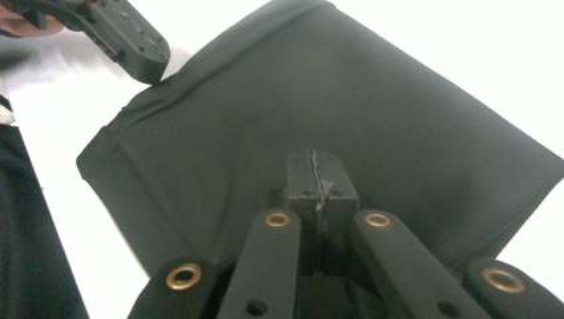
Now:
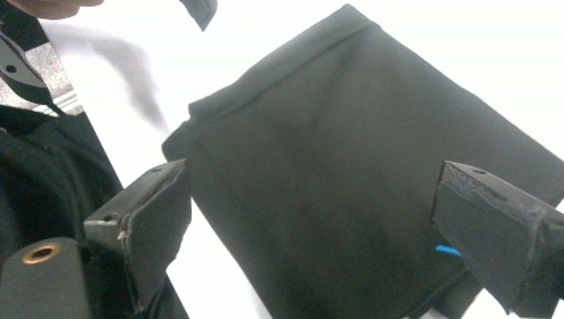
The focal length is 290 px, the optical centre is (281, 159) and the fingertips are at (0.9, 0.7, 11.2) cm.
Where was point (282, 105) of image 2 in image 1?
[216, 99]
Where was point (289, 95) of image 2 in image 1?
[224, 86]
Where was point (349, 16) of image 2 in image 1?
out of view
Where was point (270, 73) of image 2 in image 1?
[206, 64]
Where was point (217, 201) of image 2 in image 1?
[134, 210]
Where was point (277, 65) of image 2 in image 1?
[214, 54]
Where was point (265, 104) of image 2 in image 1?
[199, 97]
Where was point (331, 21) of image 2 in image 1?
[279, 2]
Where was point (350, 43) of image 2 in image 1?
[298, 24]
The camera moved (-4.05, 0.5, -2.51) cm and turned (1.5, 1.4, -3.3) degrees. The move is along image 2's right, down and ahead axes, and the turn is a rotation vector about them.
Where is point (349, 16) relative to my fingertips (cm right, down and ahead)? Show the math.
Same point in image 1: out of view, so can't triangulate
Depth by eye ~ 24.8 cm
Right of the camera = (x - centre x) * depth / focal length = (349 - 281) * 24.8 / 290 = 5.8 cm
Down from the camera = (y - centre y) * depth / focal length = (16 - 159) * 24.8 / 290 = -12.2 cm
From the fingertips = (right, down, depth) - fingertips = (5.8, -12.2, 24.8) - (0.9, 0.7, 11.2) = (4.9, -12.9, 13.6) cm
Between the fingers? no
